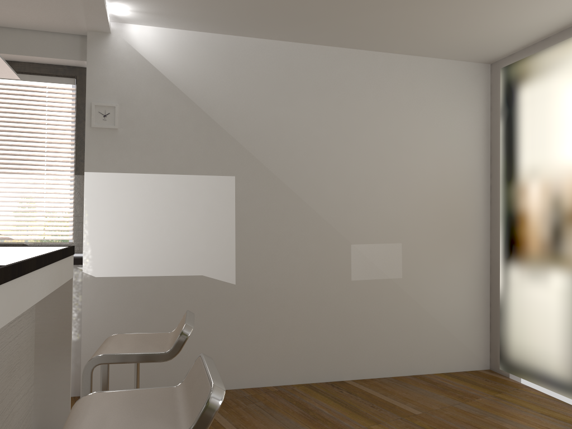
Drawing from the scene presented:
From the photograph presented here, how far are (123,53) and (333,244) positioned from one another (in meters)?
2.18

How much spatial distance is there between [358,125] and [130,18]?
1.94 meters

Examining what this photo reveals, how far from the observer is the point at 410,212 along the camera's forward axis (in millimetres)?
4255

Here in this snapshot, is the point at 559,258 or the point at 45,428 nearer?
the point at 45,428

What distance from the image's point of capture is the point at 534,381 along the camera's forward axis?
153 inches

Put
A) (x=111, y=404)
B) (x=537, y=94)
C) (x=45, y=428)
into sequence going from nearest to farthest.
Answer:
(x=111, y=404) → (x=45, y=428) → (x=537, y=94)

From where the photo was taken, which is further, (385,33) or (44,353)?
(385,33)

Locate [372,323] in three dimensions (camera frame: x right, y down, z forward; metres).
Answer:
(0.72, 0.91, 4.14)

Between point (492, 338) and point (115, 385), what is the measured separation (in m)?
3.19

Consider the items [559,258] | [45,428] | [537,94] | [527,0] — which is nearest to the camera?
[45,428]

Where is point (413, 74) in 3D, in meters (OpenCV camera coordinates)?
(1.10, -1.21, 4.28)

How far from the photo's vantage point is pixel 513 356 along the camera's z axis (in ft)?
13.5

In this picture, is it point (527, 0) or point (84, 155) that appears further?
point (84, 155)

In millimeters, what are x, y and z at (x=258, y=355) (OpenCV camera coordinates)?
(-213, 1107, 3887)

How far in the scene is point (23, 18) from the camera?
133 inches

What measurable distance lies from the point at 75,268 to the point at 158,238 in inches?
25.2

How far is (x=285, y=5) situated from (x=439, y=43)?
1.41 meters

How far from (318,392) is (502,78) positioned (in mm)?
3069

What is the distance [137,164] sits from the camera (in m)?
3.67

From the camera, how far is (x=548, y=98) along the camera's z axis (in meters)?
3.81

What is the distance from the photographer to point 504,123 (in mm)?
4270

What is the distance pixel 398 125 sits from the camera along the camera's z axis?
13.9 ft

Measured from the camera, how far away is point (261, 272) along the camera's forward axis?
3.90 metres
